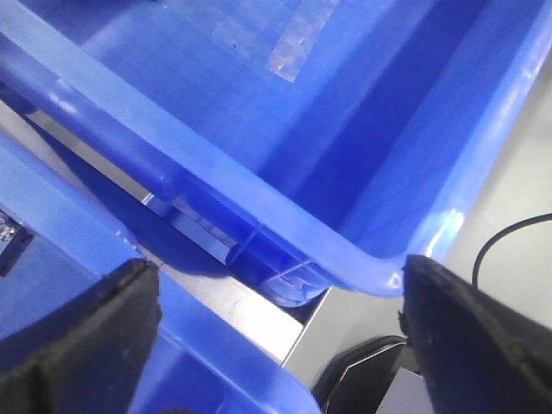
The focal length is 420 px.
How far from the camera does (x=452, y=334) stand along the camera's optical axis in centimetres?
8.9

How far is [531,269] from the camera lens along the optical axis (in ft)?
3.612

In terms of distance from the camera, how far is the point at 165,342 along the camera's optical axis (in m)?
0.290

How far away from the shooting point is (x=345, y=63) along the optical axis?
1.324 feet

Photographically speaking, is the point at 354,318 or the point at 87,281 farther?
the point at 354,318

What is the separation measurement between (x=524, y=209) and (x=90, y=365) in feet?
4.085

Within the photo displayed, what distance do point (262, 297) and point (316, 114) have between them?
6.61 inches

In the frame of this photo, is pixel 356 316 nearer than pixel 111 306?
No

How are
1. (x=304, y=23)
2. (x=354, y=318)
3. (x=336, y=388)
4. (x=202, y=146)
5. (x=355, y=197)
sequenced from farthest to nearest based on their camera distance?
(x=354, y=318) > (x=336, y=388) > (x=304, y=23) > (x=355, y=197) > (x=202, y=146)

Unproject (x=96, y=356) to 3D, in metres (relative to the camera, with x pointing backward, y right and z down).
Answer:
(-0.081, -0.034, 0.031)

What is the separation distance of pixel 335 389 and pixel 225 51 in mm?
755

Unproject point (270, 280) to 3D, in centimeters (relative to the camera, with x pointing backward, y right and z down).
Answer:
(-28.2, -0.4, 6.0)

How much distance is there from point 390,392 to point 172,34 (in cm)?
75.0

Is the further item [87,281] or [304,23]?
[304,23]

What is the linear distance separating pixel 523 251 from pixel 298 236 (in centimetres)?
114.4

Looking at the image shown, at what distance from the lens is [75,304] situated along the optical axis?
0.281 ft

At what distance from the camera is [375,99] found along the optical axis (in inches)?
15.57

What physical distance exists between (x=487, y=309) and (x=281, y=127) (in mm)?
296

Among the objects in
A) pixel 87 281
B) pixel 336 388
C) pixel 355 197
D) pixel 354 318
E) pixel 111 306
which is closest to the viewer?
pixel 111 306

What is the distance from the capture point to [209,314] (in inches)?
6.65

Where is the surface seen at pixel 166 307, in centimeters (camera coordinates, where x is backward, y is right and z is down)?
(-16.8, -4.3, 4.6)

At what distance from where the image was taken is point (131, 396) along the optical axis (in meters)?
0.100

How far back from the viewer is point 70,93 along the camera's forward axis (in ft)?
0.607
